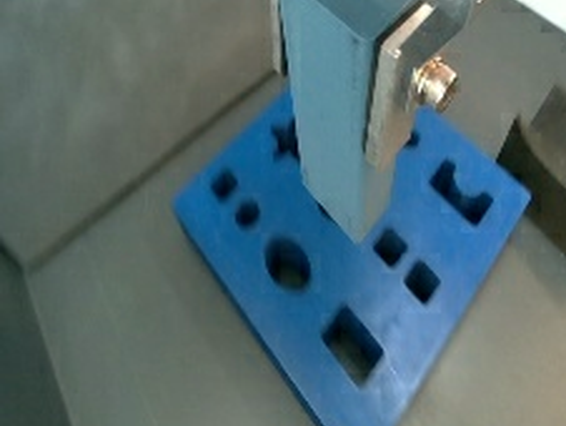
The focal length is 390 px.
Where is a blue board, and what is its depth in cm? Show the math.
Position in the image: (354, 332)
Edge pixels: (264, 342), (464, 141)
Apparent size = sqrt((464 - 264)^2 + (342 - 141)^2) = 284 px
Actual size: about 22.4 cm
Depth = focal length * actual size / apparent size = 390 * 22.4 / 284 = 30.8 cm
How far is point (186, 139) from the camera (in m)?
0.43
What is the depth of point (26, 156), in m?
0.36
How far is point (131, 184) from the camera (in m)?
0.41
